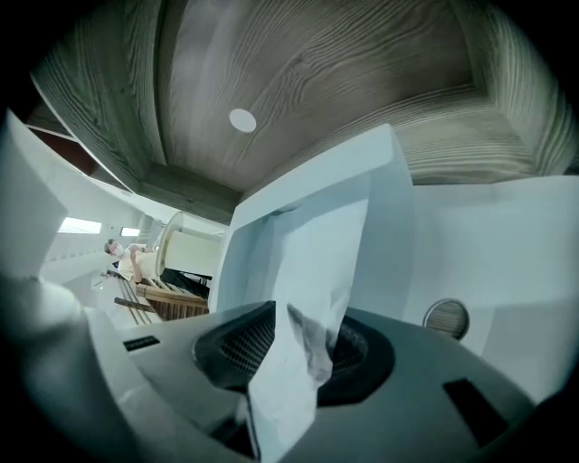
The camera is separated from the spot at (223, 203) by 44.3 centimeters.
The camera's distance to the spot at (220, 146) comes out to 24.7 centimeters.
Between the spot at (210, 226) and the spot at (199, 257), the lens is nearest to the spot at (199, 257).
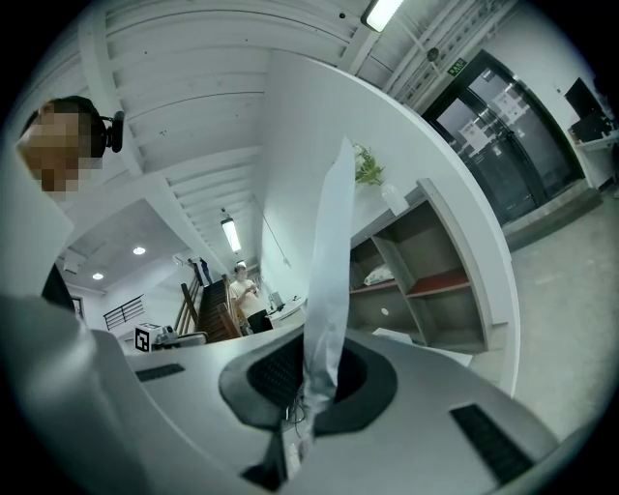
The camera is separated from the spot at (195, 276) by 481.8 centimeters.
The camera's distance to the spot at (229, 149) comes out to 125.1 centimeters.
Between the spot at (285, 247) and the spot at (350, 139), the lens is nearest to the spot at (350, 139).
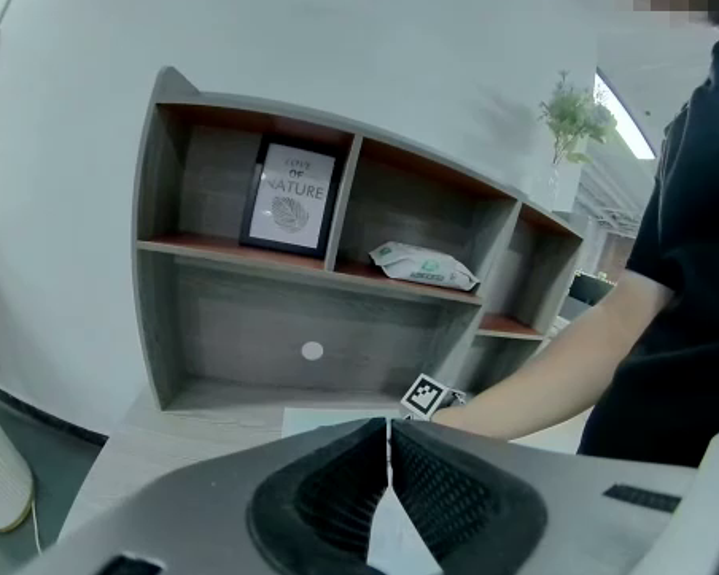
The camera is separated from the spot at (506, 347) by 63.8 centimeters.
The camera's distance to the spot at (377, 151) comes out to 37.5 centimeters.
Between the spot at (420, 351) and the spot at (409, 89), the lens is nearest to the spot at (409, 89).
